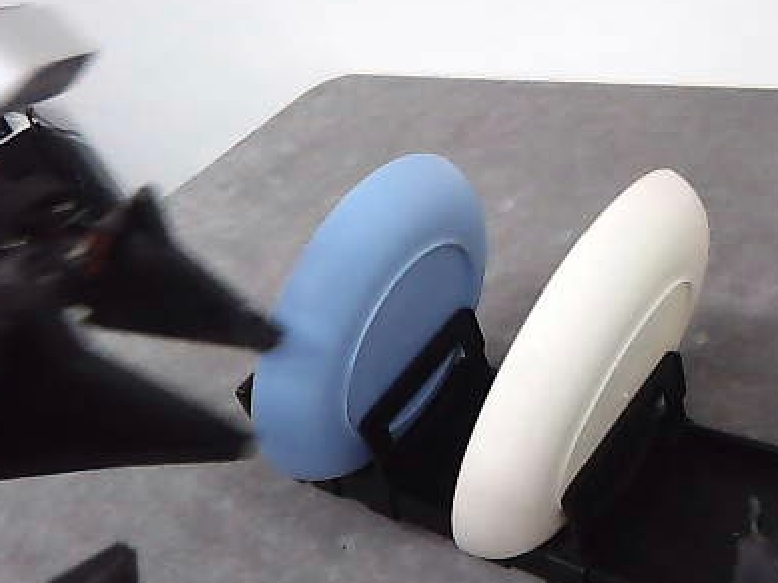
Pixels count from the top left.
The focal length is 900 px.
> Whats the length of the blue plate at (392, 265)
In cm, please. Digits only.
18.6
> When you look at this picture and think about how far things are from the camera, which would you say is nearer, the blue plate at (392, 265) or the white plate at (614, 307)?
white plate
